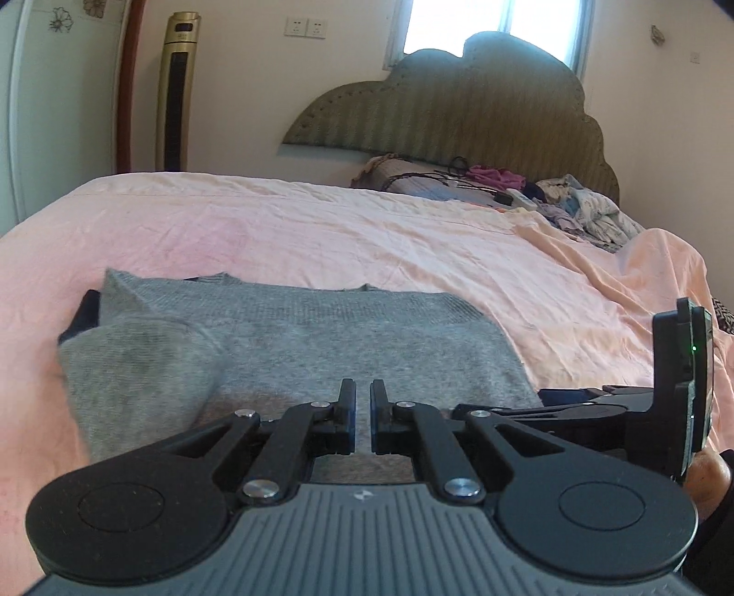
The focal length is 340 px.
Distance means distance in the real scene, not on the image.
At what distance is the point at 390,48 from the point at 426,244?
118.7 cm

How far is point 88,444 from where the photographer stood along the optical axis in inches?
5.74

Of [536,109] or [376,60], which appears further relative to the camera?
[536,109]

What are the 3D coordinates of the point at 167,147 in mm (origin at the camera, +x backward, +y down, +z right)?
(-1009, -576, -703)

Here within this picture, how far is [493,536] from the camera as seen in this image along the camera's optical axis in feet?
0.147

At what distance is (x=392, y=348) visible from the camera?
27.2 cm

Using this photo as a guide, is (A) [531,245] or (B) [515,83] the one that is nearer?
(A) [531,245]

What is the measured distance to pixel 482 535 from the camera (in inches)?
1.79

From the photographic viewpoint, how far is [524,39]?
3.968ft

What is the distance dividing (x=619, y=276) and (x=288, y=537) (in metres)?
0.763

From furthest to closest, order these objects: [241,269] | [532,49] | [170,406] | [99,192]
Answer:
[532,49], [99,192], [241,269], [170,406]

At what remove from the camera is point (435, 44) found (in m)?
1.197

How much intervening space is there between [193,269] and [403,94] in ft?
4.254

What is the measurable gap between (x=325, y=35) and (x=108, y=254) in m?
1.297

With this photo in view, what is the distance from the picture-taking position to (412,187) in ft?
3.407

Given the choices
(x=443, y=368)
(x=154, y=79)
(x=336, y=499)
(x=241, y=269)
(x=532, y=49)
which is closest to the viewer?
(x=336, y=499)

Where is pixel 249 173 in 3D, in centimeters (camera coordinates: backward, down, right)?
(-135.4, -56.9, -47.8)

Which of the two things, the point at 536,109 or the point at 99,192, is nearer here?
the point at 99,192

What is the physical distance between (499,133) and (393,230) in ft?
4.151

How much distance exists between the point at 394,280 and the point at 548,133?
5.346 feet

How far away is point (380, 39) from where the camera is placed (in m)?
1.131

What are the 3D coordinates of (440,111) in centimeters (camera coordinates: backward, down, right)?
(-131.0, -85.7, 35.0)

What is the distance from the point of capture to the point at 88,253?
1.068 feet
